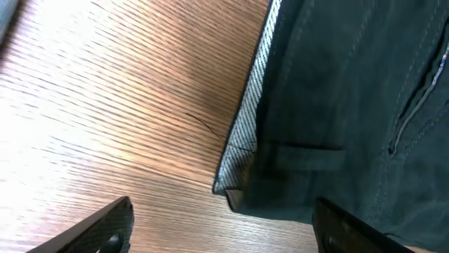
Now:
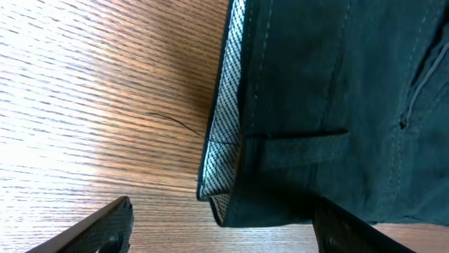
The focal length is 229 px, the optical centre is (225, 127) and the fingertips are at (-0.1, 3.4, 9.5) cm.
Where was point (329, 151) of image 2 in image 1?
[327, 162]
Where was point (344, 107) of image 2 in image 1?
[342, 130]
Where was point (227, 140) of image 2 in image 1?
[243, 147]
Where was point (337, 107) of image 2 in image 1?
[337, 128]
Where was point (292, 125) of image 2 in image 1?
[300, 138]
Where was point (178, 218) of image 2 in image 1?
[192, 209]
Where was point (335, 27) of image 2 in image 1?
[339, 68]
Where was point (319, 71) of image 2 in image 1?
[324, 99]
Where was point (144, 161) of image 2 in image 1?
[173, 155]
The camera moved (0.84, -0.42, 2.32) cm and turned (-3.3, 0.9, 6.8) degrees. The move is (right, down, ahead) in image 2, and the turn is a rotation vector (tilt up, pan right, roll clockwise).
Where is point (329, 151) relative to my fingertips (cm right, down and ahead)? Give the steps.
Match in image 1: (327, 162)
Lens distortion: small, but the point shifts too little to triangulate reliably
Depth ≈ 12.6 cm
Right of the camera = (x − centre x) × depth ÷ focal length = (329 − 225) × 12.6 ÷ 229 = 5.7 cm
Down from the camera = (y − centre y) × depth ÷ focal length = (151 − 127) × 12.6 ÷ 229 = 1.3 cm
Offset = (right, down, depth) − fingertips = (5.7, 1.3, 12.6) − (-0.1, 3.4, 9.5) = (5.8, -2.1, 3.1) cm
Between the fingers? no
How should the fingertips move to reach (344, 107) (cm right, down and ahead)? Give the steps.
Match in image 1: (342, 130)
Lens distortion: small
With the camera's turn undone = (342, 130) rotated by (3.3, -0.9, -6.8) degrees = (337, 103)
Shift in x = 337 − 344 = -7 px, too small to triangulate
Depth ≈ 12.3 cm
Right of the camera = (x − centre x) × depth ÷ focal length = (344 − 225) × 12.3 ÷ 229 = 6.4 cm
Down from the camera = (y − centre y) × depth ÷ focal length = (107 − 127) × 12.3 ÷ 229 = -1.1 cm
Offset = (right, down, depth) − fingertips = (6.4, -1.1, 12.3) − (-0.1, 3.4, 9.5) = (6.5, -4.5, 2.8) cm
Between the fingers? no
